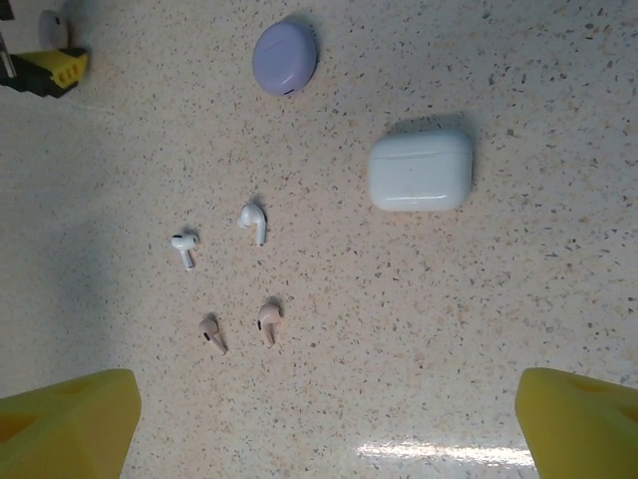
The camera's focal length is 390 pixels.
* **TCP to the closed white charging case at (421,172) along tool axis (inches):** 5.5
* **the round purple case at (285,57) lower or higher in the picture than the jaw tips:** higher
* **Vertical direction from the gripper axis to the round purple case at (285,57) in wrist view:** up
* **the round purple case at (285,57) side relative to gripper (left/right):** left
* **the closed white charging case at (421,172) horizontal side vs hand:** right
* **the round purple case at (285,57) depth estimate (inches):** 10.3
